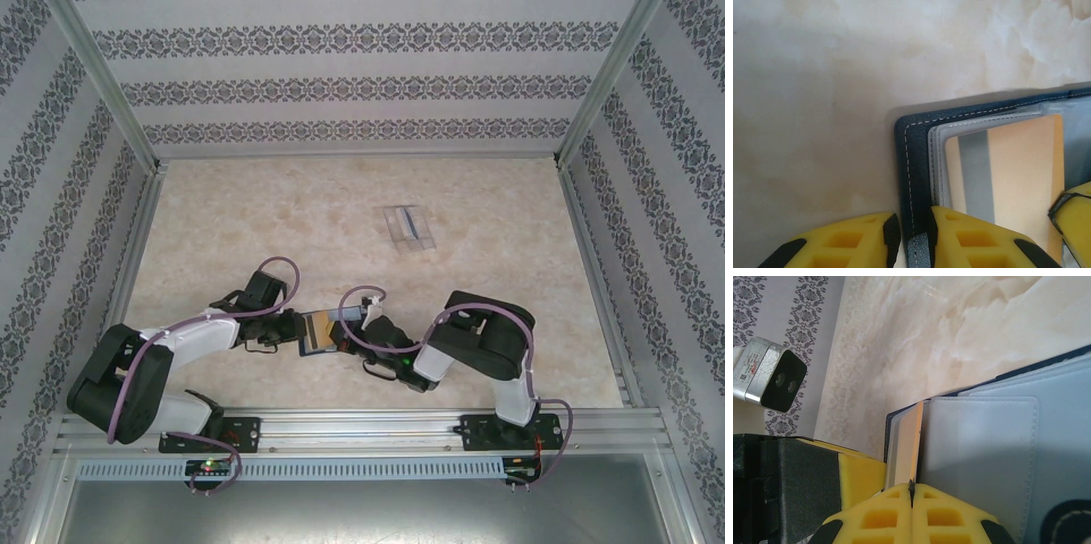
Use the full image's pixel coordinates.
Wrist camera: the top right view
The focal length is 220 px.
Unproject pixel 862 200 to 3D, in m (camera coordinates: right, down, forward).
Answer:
(-0.017, 0.024, 0.083)

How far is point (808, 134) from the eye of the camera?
0.070 m

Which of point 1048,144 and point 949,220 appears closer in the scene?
point 949,220

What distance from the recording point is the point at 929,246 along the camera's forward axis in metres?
0.094

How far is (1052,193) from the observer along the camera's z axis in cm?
12.5

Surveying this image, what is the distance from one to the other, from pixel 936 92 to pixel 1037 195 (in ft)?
0.282

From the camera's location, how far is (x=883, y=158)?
0.271 ft

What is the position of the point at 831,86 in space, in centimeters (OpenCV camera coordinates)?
(-2.4, -1.6, 7.0)

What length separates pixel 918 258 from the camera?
0.095 metres

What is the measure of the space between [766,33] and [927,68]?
0.169ft

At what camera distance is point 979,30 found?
89mm

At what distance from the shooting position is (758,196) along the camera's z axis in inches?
2.64

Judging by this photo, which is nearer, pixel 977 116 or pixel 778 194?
pixel 778 194

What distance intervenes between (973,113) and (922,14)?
0.044m

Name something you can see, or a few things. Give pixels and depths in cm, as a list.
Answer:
- holder (913, 128): 8.2 cm

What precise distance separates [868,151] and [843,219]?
27 millimetres

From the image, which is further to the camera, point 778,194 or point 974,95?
point 974,95

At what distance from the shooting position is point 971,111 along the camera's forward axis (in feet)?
0.306
